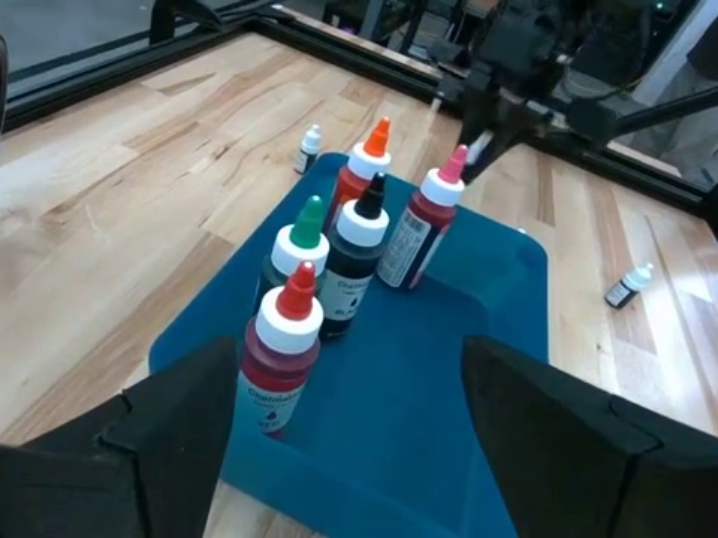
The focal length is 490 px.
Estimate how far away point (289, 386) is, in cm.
21.4
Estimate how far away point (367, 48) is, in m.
0.779
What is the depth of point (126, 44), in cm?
268.4
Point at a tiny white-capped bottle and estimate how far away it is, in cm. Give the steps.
Position in the image: (633, 283)
Opposite edges: (609, 304), (653, 266)
Size in pixels = sqrt((653 - 609)^2 + (304 - 266)^2) = 58 px
Actual size: about 5.5 cm
Depth = focal length * actual size / size in pixels = 490 * 5.5 / 58 = 46.5 cm
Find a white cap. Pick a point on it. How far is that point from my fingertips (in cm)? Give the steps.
Where the fingertips would meet: pixel (354, 358), depth: about 11.0 cm
White cap: pixel (287, 335), depth: about 19.5 cm
Ahead = object depth - fingertip depth = 19.5 - 11.0 = 8.5 cm
Right of the fingertips: about -1.9 cm
Down from the fingertips: about 0.6 cm
Distance = sqrt(ahead^2 + right^2 + down^2) = sqrt(8.5^2 + (-1.9)^2 + 0.6^2) = 8.7 cm
